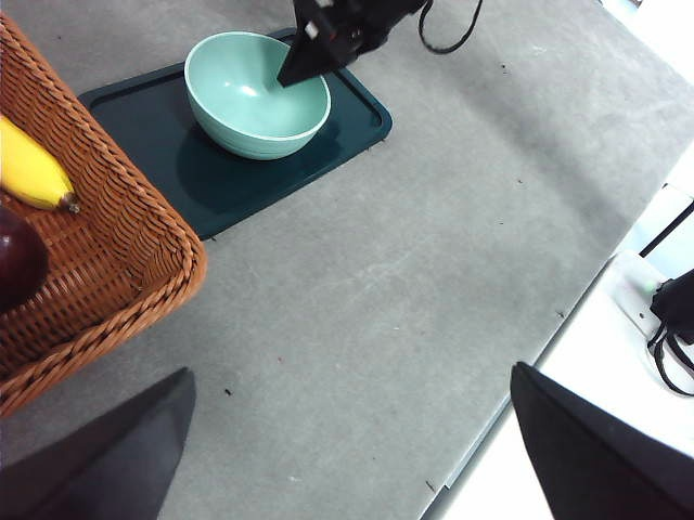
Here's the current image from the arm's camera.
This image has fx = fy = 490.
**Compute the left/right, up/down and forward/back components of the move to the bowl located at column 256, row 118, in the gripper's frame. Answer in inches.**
left by 3.7, up by 1.3, forward by 14.9

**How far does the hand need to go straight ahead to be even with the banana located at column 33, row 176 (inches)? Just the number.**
8.3

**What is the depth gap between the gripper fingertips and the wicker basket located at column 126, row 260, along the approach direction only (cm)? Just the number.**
21.9

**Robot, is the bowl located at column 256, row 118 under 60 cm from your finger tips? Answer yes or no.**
yes

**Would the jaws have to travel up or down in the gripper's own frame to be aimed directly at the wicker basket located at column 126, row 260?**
down

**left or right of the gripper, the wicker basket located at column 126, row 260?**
left

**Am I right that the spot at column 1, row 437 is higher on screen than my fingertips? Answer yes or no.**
no

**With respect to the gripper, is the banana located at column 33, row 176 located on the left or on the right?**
left

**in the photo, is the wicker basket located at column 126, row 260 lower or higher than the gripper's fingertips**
higher

